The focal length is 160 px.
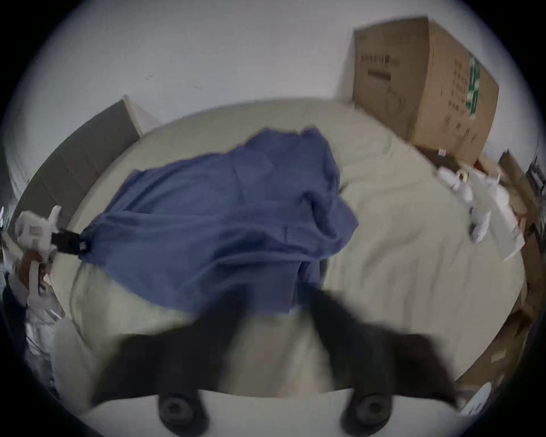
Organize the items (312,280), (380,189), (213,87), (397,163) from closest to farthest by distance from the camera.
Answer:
(312,280) → (380,189) → (397,163) → (213,87)

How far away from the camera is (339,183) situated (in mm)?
246

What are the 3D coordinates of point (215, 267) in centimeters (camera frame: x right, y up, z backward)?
(-7.6, -6.5, -20.2)

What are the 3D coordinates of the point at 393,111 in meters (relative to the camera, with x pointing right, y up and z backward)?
(0.464, 0.416, -0.416)

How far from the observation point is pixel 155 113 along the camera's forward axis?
0.80 m

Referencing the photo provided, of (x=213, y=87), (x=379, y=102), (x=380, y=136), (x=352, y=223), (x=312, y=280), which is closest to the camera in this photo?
(x=312, y=280)

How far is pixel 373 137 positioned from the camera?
1.143ft

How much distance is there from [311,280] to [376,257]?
0.09 m

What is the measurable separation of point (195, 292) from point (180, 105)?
1.16 metres

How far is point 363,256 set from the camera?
172 millimetres

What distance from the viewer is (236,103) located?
0.69 metres

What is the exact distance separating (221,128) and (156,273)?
46.3cm

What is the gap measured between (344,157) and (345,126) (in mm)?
192

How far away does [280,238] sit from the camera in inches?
8.21

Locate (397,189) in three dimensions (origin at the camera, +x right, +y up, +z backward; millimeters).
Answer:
(221, 52, -229)

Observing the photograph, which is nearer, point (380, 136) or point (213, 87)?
point (380, 136)

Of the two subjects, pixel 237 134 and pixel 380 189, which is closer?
pixel 380 189

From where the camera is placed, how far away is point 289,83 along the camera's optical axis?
70.6 centimetres

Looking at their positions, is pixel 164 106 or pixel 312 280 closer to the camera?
pixel 312 280

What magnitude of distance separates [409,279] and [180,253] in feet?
1.04

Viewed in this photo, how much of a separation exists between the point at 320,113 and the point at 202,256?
55.3 centimetres

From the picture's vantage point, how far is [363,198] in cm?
22.4

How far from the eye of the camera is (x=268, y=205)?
0.808 feet
